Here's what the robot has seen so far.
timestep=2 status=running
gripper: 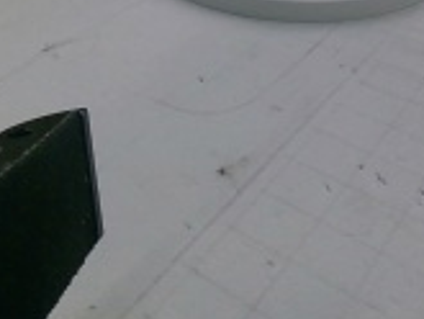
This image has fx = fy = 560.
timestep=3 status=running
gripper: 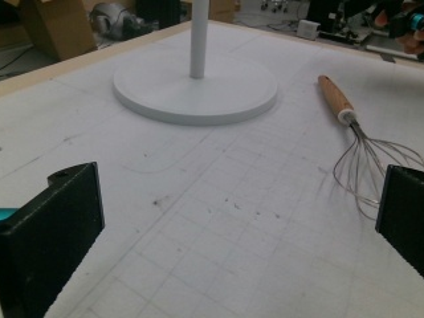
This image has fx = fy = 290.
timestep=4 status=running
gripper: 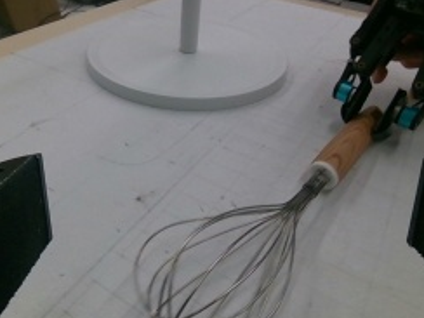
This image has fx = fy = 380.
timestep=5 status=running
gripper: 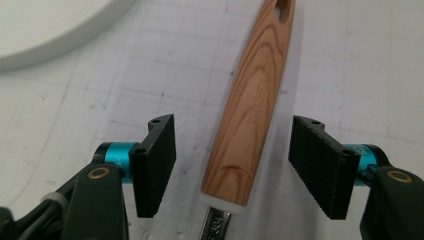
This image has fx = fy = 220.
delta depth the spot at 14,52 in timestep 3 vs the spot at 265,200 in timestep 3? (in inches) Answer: 72.8 inches.
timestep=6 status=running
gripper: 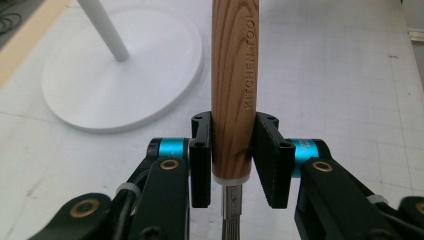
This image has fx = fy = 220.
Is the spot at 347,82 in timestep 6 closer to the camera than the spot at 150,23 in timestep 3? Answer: Yes.
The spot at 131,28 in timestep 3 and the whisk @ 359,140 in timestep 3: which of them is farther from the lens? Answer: The spot at 131,28 in timestep 3.
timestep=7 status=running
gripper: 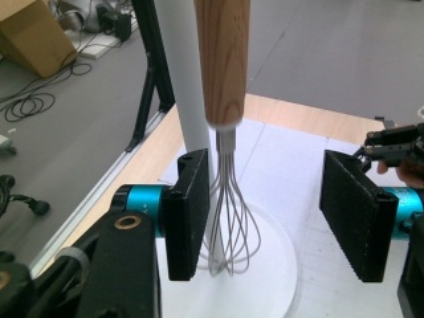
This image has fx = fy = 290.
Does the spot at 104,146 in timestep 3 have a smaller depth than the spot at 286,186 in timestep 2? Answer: No.
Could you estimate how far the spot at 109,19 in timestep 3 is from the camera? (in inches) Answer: 86.2 inches.
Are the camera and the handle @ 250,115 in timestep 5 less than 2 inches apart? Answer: No.
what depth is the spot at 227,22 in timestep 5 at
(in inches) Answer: 5.1 inches.
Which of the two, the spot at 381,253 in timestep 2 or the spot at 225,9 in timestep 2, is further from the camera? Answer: The spot at 225,9 in timestep 2.
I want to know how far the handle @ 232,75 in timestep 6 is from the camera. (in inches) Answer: 3.5 inches.
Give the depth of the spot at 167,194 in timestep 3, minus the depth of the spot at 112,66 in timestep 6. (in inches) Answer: -2.1 inches.
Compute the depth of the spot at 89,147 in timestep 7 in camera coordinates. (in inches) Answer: 58.3 inches.
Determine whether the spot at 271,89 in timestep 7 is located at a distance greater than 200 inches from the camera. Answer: No.
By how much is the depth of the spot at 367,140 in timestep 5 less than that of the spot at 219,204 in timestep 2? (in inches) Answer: 3.7 inches.
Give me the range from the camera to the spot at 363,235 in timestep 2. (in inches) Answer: 7.4 inches.
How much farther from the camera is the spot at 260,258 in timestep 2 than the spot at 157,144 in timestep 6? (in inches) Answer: 4.2 inches.
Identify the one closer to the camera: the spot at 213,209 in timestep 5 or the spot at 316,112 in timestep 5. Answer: The spot at 213,209 in timestep 5.
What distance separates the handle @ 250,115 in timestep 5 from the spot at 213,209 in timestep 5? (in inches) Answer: 1.7 inches.
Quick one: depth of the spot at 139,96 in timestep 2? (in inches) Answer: 9.8 inches.
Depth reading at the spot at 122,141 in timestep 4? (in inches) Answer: 11.1 inches.
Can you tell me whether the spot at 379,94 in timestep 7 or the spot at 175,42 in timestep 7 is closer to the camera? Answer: The spot at 175,42 in timestep 7.
